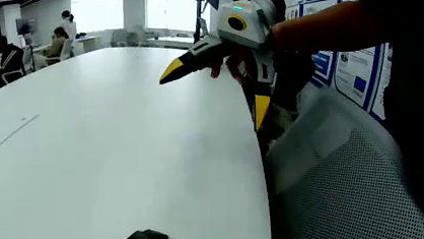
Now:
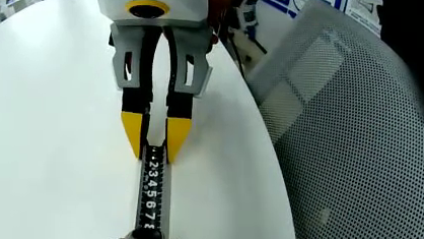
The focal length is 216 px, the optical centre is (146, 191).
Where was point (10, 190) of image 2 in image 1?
[67, 196]
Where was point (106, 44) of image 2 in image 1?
[159, 107]
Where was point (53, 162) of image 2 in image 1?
[105, 186]
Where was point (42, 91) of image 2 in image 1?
[103, 133]
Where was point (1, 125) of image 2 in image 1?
[66, 149]
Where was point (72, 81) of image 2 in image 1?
[128, 132]
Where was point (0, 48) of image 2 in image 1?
[68, 83]
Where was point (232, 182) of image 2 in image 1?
[231, 225]
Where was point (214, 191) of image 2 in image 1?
[215, 229]
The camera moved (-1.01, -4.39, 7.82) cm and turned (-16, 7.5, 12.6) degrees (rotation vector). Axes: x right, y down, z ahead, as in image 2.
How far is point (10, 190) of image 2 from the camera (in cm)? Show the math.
In image 1: (67, 196)
Lens distortion: too large to triangulate
Depth by eye ≈ 20.7 cm
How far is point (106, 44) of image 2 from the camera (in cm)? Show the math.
In image 1: (159, 107)
Lens distortion: too large to triangulate
Depth by eye ≈ 37.2 cm
